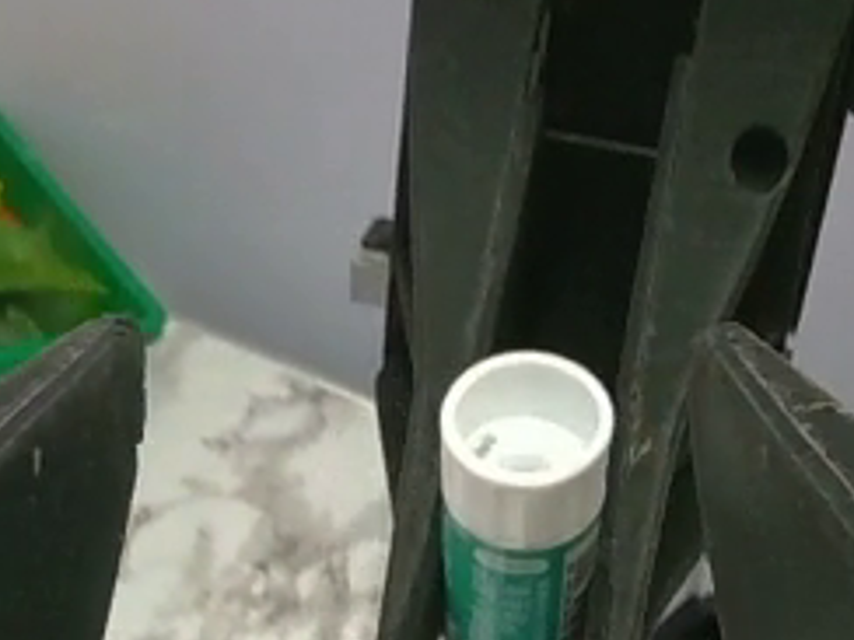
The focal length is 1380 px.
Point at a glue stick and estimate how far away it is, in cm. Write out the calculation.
Location: (523, 571)
Edges: (446, 570), (589, 570)
Span in pixels = 589 - 446 = 143 px
Real span: about 1.7 cm
Depth = focal length * real span / span in pixels = 1380 * 1.7 / 143 = 16.4 cm
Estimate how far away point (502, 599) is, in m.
0.161
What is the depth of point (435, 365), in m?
0.185
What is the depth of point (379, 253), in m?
0.252
